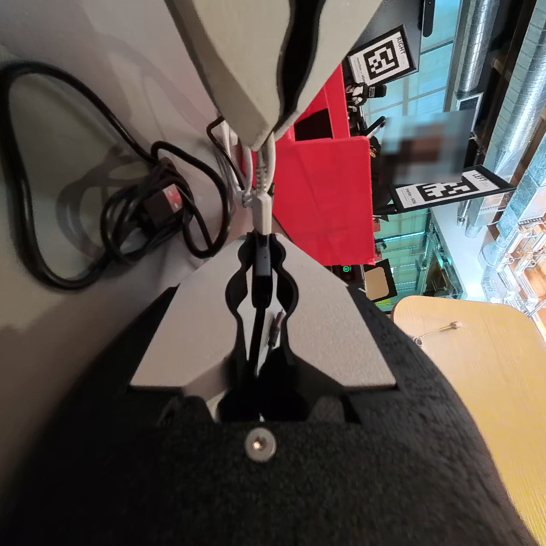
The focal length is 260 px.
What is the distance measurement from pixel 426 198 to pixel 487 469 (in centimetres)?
101.8

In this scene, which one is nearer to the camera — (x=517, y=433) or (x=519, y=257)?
(x=517, y=433)

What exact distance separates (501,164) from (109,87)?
16.343 ft

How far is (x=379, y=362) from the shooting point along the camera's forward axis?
7.1cm

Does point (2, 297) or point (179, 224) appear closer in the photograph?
point (2, 297)

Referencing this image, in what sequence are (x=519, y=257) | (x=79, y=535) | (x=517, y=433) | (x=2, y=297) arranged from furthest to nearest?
(x=519, y=257) → (x=517, y=433) → (x=2, y=297) → (x=79, y=535)

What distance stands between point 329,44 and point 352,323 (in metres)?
0.080

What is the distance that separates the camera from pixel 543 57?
260.8 centimetres

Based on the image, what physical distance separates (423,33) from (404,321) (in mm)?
4030

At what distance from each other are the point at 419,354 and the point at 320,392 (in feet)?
0.095

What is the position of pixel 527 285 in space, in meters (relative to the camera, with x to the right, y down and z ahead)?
(3.883, 0.171, 4.168)

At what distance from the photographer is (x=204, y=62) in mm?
60

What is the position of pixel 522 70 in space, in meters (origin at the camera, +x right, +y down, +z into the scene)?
(2.680, -2.194, 2.839)

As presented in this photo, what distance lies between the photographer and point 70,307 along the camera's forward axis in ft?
0.254

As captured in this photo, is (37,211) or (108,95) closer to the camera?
(37,211)

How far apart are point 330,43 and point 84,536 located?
0.116 m

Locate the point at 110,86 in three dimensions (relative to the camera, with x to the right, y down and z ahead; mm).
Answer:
(-67, -76, 103)

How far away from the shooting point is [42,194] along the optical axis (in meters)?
0.074

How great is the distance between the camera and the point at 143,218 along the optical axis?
0.103 meters

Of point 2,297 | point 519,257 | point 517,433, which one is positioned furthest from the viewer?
point 519,257

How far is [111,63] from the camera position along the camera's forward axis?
0.105 m

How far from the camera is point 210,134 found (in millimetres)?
172

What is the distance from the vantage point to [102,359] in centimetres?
6.9
